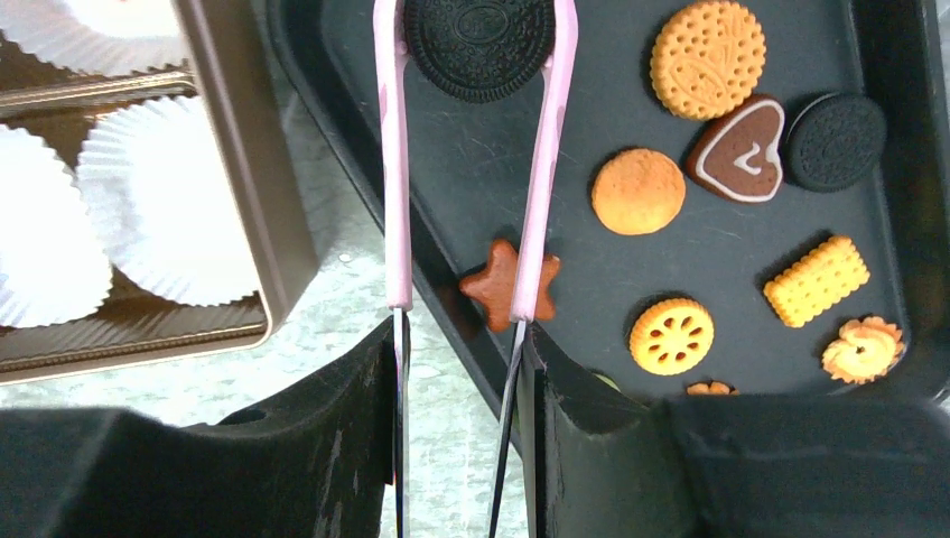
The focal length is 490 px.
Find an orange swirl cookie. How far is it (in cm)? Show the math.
Position in the image: (707, 62)
Edge pixels: (651, 59), (764, 59)
Apparent size = 764 - 651 = 113 px
Actual size ≈ 4.9 cm
Distance = focal length * actual size / apparent size = 490 * 4.9 / 113 = 21.2 cm
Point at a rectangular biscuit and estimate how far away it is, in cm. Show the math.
Position in the image: (829, 274)
Edge pixels: (774, 310), (858, 254)
Apparent size = sqrt((858 - 774)^2 + (310 - 254)^2) = 101 px
Actual size ≈ 4.9 cm
Distance = focal length * actual size / apparent size = 490 * 4.9 / 101 = 23.8 cm
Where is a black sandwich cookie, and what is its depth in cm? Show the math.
Position in the image: (836, 140)
Edge pixels: (823, 192), (847, 94)
Apparent size = sqrt((847 - 823)^2 + (192 - 94)^2) = 101 px
Actual size ≈ 4.4 cm
Distance = focal length * actual size / apparent size = 490 * 4.4 / 101 = 21.3 cm
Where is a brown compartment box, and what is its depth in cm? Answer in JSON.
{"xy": [143, 330], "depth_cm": 20.2}
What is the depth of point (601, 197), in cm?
22.8
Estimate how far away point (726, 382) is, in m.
0.282
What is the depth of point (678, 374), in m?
0.278
